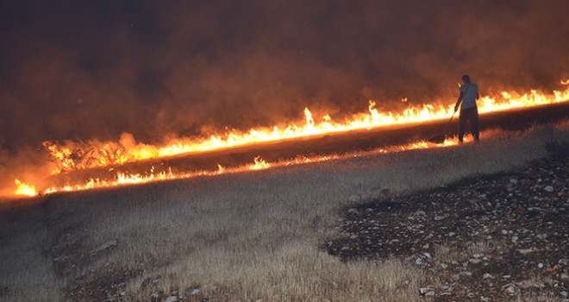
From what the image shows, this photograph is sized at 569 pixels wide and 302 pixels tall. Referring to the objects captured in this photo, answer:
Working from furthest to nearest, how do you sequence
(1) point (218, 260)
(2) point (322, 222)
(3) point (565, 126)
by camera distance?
(3) point (565, 126) → (2) point (322, 222) → (1) point (218, 260)

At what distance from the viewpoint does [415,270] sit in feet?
21.7

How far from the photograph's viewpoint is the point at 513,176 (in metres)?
9.83

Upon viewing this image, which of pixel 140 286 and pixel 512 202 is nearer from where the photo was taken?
pixel 140 286

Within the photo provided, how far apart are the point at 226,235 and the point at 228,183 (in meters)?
5.05

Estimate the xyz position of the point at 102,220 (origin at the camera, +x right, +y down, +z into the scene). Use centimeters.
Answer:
(-480, 183, 1234)

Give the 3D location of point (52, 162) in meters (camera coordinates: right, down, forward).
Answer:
(-12.52, 0.63, 25.30)

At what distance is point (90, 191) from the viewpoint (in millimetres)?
16531

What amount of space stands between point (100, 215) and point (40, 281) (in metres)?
4.24

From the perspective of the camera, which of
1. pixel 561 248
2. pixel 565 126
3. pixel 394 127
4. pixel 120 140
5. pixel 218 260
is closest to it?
pixel 561 248

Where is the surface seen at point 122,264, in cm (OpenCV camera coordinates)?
(-301, 211, 874)

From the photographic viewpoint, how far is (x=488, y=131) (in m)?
17.4

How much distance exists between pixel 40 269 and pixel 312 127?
1703 cm

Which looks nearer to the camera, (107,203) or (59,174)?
(107,203)

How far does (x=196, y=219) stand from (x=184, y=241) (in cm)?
146

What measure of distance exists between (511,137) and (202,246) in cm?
978

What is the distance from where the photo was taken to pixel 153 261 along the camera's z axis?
8758mm

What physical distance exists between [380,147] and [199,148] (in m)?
9.25

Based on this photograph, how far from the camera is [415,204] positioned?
9641 millimetres

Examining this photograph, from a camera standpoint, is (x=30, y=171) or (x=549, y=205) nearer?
(x=549, y=205)

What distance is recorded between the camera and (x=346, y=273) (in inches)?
264

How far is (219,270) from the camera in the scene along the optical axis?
7.35m

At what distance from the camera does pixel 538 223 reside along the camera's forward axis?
24.6 feet
